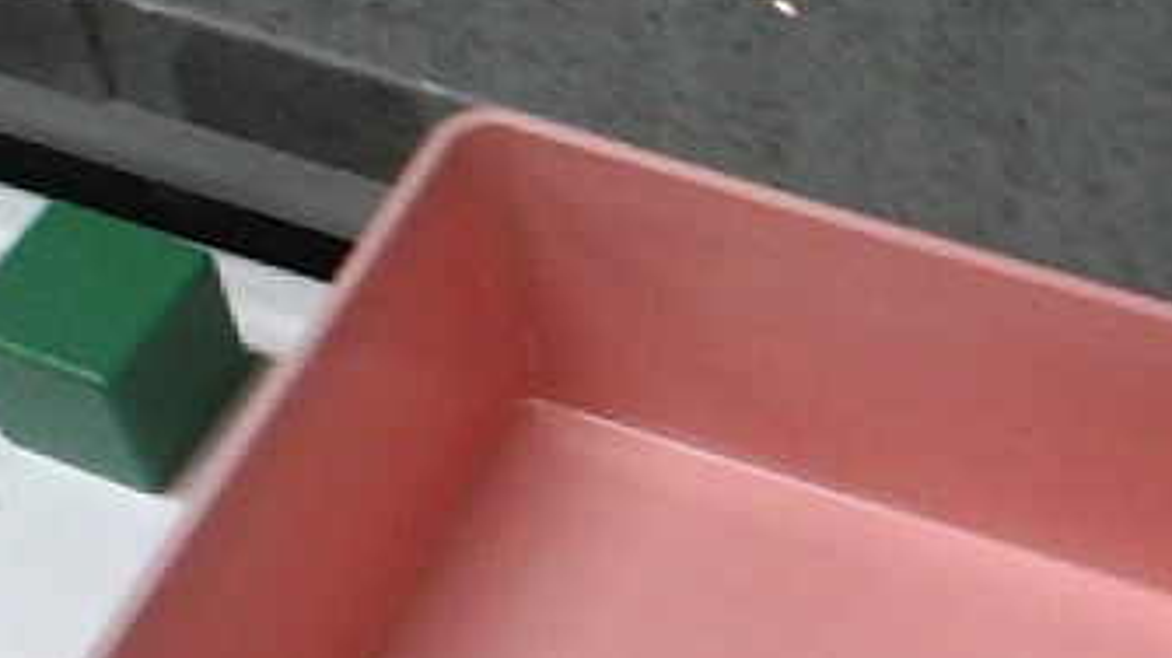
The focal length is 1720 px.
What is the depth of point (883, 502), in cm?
46.7
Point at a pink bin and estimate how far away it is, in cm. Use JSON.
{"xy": [746, 649], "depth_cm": 44.5}
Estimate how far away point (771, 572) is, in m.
0.457
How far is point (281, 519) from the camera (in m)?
0.371
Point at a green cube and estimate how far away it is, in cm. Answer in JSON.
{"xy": [103, 351], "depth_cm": 42.6}
